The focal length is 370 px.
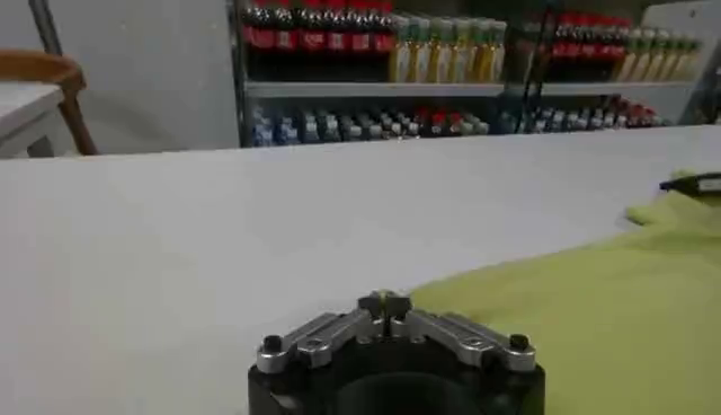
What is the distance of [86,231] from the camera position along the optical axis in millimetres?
276

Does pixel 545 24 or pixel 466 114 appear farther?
pixel 466 114

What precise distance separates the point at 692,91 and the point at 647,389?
305.9 centimetres

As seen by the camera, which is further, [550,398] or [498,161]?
[498,161]

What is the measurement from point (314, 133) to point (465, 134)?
0.568m

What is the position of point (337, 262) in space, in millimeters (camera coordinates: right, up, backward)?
(-17, -35, -262)

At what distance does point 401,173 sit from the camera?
408 millimetres

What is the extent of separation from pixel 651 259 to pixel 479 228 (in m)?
0.131

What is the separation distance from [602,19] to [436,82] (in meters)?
0.759

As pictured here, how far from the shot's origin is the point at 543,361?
19.7 cm

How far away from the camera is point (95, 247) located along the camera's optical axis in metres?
0.260

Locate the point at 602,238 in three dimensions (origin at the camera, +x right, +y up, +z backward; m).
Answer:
(0.202, -0.022, -0.310)

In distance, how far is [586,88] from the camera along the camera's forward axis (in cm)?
143.4

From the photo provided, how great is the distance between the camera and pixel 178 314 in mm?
211

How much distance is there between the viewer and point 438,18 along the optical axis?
4.067 ft

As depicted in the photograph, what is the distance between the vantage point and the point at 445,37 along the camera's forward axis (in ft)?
3.970

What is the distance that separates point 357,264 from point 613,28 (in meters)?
1.665

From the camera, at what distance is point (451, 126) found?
1.351 metres

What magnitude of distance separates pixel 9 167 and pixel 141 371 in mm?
324

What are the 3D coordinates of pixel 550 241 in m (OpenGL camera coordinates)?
(0.154, -0.024, -0.303)

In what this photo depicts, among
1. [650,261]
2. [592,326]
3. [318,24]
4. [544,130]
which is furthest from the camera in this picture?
[544,130]

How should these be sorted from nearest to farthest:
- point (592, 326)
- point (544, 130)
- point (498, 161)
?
1. point (592, 326)
2. point (498, 161)
3. point (544, 130)

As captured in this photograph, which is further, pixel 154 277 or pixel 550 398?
pixel 154 277
